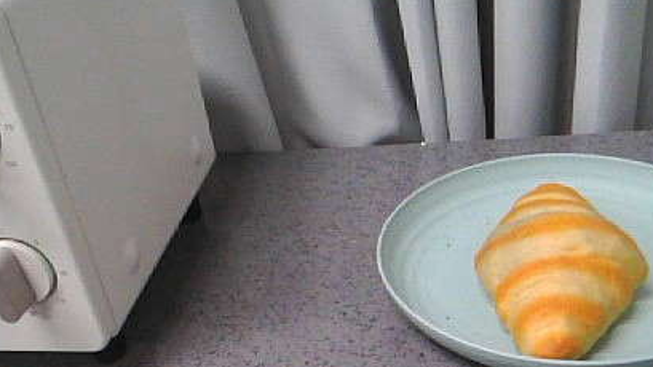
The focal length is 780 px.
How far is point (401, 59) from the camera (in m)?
0.600
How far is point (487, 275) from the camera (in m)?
0.409
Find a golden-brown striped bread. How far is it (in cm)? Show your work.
Position in the image: (561, 268)
Opposite edges: (497, 226), (610, 324)
Size in pixels = sqrt((610 - 497)**2 + (324 - 226)**2) = 150 px
Real size ~ 8.0 cm
Distance = focal length * real size / size in pixels = 780 * 8.0 / 150 = 41.6 cm
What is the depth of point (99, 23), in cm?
39.0
